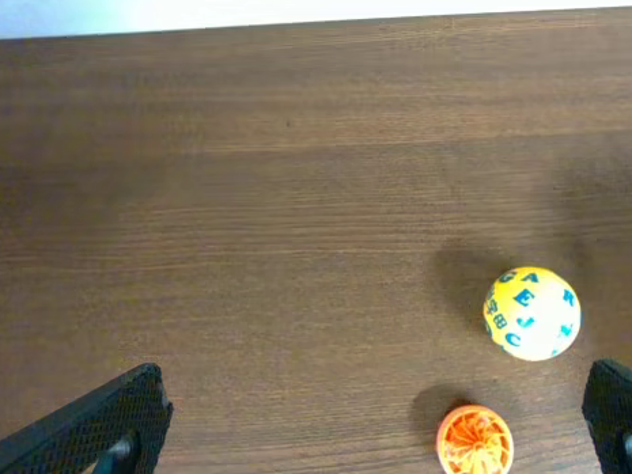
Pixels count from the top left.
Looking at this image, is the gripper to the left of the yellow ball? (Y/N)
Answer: Y.
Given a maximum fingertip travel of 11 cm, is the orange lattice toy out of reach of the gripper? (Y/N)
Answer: Y.
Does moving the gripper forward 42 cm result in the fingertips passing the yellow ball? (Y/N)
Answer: Y.
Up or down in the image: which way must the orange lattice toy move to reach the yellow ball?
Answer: up
